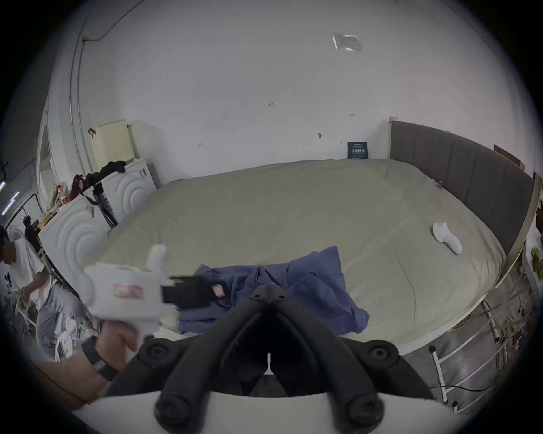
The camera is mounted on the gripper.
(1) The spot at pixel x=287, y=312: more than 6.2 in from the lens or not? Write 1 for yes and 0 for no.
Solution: 0
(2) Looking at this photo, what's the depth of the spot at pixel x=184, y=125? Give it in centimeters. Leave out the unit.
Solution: 112
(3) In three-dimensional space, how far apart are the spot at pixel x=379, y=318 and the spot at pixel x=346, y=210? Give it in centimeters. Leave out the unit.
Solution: 38
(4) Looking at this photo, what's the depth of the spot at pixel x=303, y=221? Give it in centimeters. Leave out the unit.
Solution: 52
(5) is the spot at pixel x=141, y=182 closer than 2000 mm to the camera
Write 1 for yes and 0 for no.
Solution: 1
